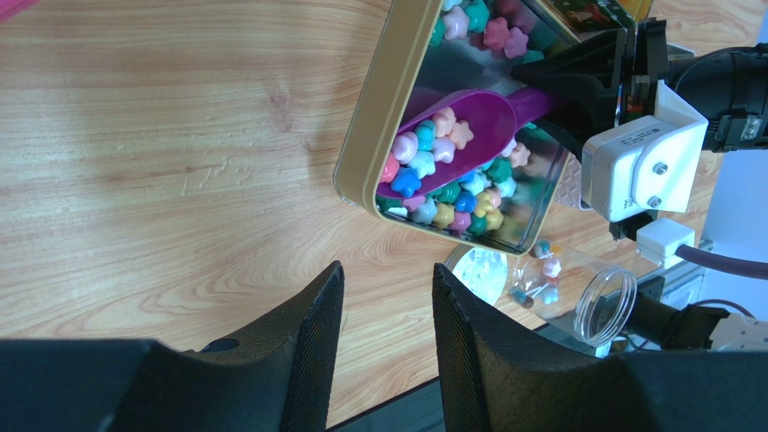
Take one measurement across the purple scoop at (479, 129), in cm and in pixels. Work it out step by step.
Real span ≈ 5.8 cm
Opposite edges: (458, 91), (494, 157)
Apparent span = sqrt((494 - 458)^2 + (157 - 91)^2) = 75 px
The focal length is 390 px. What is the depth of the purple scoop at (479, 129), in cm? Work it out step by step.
Distance from the camera = focal length * real span / apparent span = 390 * 5.8 / 75 = 30.2 cm
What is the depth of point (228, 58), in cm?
23.1
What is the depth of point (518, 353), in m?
0.07
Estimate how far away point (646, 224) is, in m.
0.20
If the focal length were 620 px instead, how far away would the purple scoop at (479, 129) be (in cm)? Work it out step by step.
Distance from the camera = focal length * real span / apparent span = 620 * 5.8 / 75 = 47.9 cm
